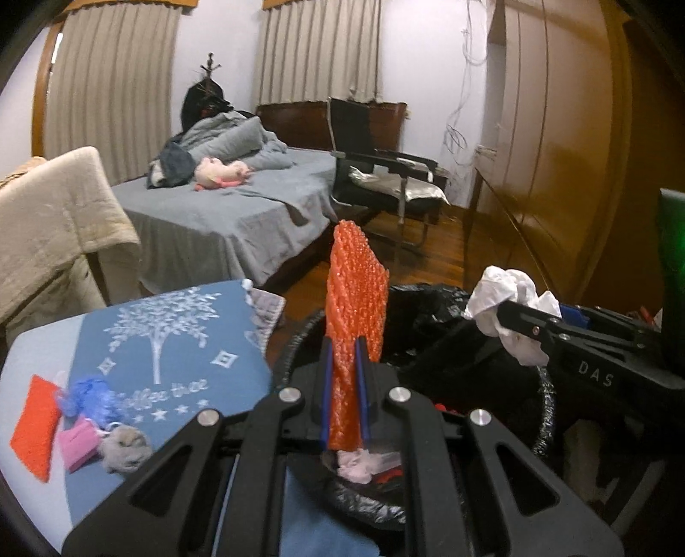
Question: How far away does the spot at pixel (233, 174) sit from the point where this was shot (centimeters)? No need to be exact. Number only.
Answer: 109

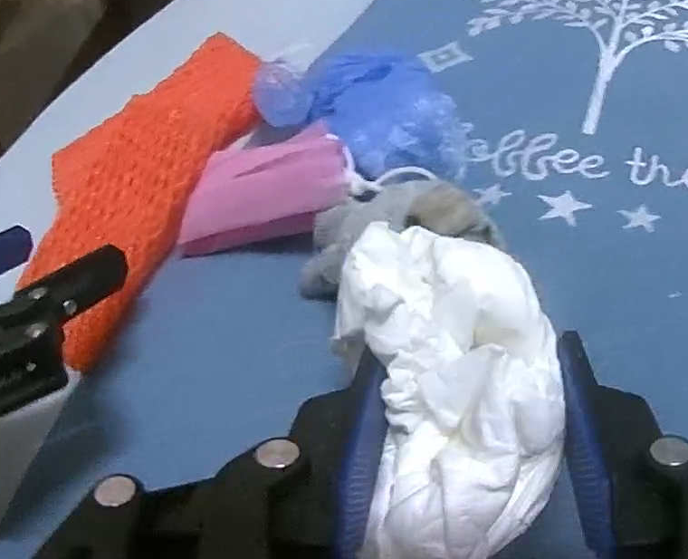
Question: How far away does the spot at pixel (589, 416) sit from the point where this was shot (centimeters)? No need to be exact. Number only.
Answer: 9

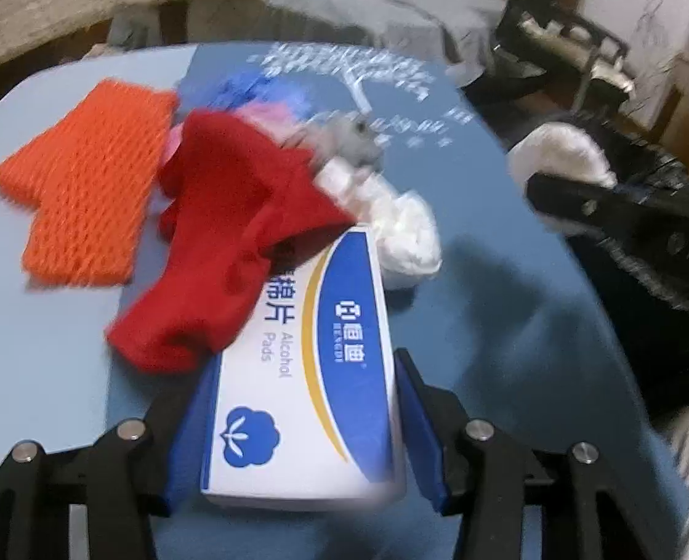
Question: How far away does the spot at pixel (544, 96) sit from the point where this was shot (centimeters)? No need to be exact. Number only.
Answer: 195

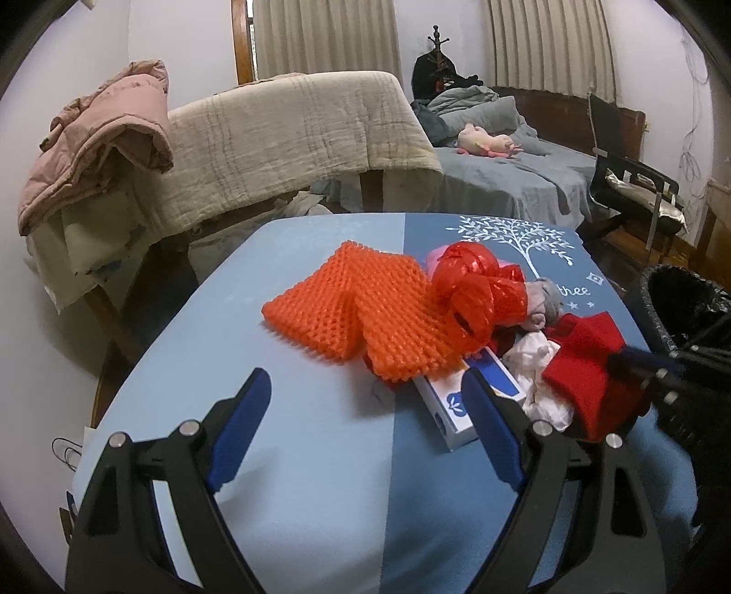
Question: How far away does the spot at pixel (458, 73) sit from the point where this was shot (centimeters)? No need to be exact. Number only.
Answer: 236

